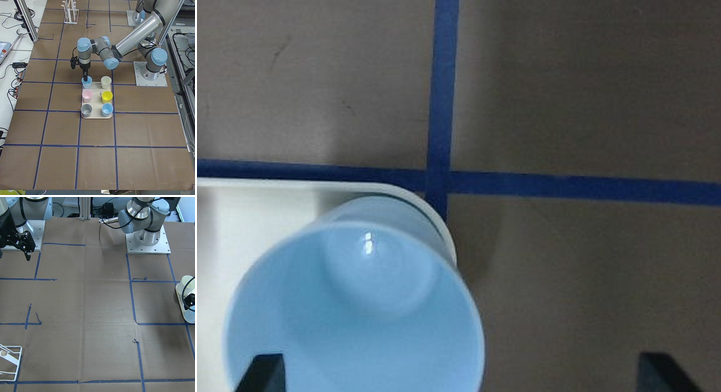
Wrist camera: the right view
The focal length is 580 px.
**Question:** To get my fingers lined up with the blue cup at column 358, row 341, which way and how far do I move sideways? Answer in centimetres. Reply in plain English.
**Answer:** The side-to-side move that centers the gripper on the blue cup at column 358, row 341 is 3.9 cm to the left.

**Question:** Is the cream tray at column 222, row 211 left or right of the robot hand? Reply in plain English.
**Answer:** In the photo, the cream tray at column 222, row 211 is found to the left of the gripper.

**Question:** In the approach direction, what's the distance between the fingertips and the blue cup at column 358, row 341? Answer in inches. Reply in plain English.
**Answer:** Projected onto the approach axis, the distance from the fingertips to the blue cup at column 358, row 341 comes to 2.8 in.

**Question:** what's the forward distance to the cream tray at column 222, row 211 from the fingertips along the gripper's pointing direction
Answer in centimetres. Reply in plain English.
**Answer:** The gripper's remaining advance to be level with the cream tray at column 222, row 211 is 9.1 cm.

